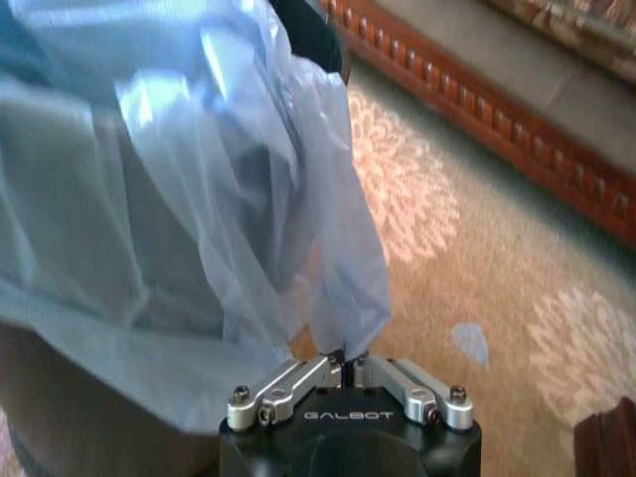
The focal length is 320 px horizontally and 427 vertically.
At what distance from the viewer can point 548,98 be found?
59.3 cm

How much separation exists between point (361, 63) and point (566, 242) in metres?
0.616

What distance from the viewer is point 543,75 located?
58.3cm

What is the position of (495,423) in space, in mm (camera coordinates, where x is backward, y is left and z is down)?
(-399, -217, 168)

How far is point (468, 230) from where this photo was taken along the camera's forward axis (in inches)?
24.31

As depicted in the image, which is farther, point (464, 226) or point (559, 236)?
point (559, 236)

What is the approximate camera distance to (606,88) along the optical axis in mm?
543

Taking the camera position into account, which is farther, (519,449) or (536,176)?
(536,176)

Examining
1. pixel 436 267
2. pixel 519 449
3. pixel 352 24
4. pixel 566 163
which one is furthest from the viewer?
pixel 352 24

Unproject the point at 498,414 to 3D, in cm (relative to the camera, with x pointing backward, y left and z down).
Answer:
(-40.7, -22.6, 16.3)

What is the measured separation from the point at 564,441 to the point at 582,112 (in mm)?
430

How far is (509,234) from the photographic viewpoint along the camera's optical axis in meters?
0.655

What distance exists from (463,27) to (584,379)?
1.646 ft

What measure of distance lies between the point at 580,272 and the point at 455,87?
1.251 feet

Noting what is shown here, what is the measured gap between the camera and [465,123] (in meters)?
0.669

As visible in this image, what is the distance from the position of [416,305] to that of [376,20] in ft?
1.569

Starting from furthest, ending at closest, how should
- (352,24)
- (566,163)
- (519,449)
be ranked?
(352,24), (566,163), (519,449)

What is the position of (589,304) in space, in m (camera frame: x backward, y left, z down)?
(-0.600, -0.505, 0.086)

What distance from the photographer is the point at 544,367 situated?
1.562ft

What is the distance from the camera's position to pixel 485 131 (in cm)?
65.4

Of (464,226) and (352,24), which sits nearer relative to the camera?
(464,226)

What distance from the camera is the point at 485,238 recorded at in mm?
620

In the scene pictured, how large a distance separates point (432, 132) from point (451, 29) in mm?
212
